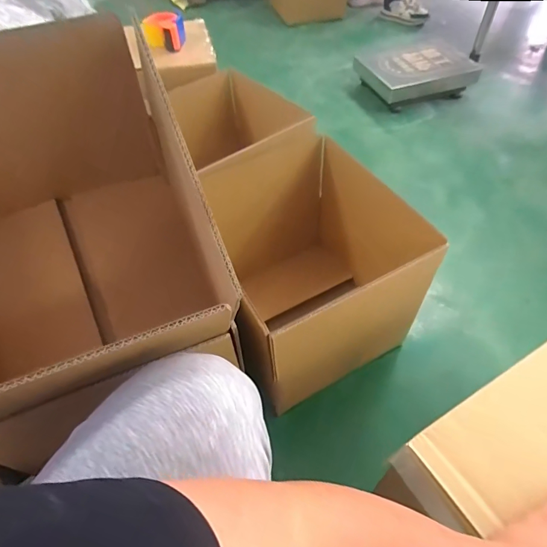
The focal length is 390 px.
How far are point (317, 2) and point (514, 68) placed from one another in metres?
0.99

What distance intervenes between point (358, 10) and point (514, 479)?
234.6cm

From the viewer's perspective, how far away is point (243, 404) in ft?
1.16

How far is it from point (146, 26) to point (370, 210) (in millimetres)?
787

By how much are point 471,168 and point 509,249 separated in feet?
1.10

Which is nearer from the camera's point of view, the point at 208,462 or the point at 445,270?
the point at 208,462

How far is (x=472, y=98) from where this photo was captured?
1513 millimetres

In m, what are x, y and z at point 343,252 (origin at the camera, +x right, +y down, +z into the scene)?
(0.184, -0.056, 1.027)

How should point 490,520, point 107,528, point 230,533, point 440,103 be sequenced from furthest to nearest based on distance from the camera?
1. point 440,103
2. point 490,520
3. point 230,533
4. point 107,528

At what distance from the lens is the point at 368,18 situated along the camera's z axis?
6.672 feet

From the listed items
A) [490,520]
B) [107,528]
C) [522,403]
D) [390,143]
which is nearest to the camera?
[107,528]

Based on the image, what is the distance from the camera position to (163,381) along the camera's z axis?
348 mm

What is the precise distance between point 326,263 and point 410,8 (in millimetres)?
1688

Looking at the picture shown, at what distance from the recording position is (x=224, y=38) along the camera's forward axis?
6.426 feet

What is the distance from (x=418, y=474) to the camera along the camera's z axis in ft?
1.39

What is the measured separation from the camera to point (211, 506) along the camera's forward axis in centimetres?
21.2

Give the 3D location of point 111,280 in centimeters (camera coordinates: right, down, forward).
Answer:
(-30.4, 1.3, 73.5)

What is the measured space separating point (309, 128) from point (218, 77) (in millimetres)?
372

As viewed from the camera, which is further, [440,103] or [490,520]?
[440,103]

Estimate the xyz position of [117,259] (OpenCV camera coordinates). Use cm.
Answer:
(-29.3, -2.5, 73.5)

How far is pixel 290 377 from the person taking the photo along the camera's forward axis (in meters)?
0.69

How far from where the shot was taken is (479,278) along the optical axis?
3.281ft

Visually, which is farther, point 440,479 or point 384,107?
point 384,107
